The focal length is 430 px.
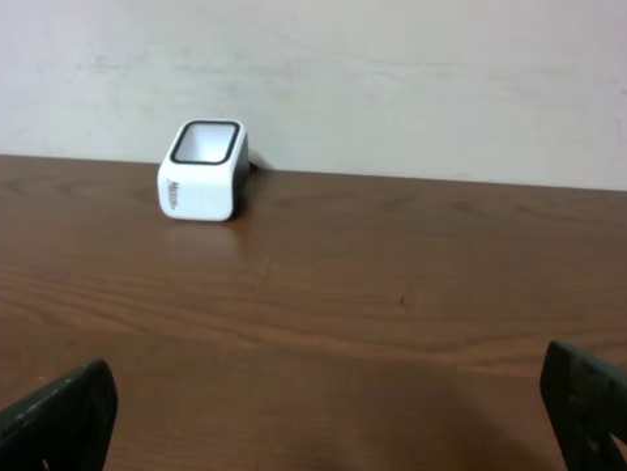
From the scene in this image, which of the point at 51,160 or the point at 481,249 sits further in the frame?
the point at 51,160

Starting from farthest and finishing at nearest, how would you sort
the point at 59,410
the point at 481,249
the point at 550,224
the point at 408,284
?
the point at 550,224
the point at 481,249
the point at 408,284
the point at 59,410

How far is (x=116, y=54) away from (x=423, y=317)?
531mm

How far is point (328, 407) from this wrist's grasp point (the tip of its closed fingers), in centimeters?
20.4

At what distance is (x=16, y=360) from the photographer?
31.9 cm

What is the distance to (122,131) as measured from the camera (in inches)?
25.16

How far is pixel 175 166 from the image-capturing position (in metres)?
0.477

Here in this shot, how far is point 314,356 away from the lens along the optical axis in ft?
1.054

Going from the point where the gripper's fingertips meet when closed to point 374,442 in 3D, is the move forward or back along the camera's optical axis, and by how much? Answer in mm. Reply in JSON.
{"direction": "forward", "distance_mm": 166}

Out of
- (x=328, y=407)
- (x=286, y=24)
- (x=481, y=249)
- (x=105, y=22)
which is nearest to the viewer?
(x=328, y=407)

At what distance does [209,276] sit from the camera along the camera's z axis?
40.7cm

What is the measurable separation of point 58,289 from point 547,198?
570 millimetres

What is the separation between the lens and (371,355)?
1.052 feet

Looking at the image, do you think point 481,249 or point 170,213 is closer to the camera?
point 481,249

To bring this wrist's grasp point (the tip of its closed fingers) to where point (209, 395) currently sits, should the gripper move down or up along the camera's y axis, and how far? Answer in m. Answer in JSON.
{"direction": "down", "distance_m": 0.075}

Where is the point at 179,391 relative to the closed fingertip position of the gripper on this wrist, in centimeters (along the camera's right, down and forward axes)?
(-9.4, 7.4, 20.0)

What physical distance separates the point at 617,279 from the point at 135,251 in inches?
18.88

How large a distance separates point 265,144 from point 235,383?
15.33 inches

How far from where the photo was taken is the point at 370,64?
53.0 cm

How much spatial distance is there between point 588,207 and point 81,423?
0.590 meters

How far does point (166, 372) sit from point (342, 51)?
420mm

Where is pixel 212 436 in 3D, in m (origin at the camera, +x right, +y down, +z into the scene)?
(-0.063, 0.126, 0.265)

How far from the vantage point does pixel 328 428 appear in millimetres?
270

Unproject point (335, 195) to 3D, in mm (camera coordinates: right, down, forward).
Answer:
(29, -52, 556)

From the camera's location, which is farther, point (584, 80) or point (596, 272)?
point (584, 80)

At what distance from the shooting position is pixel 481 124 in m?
0.545

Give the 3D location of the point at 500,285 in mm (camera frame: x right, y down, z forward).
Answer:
(174, 47, 391)
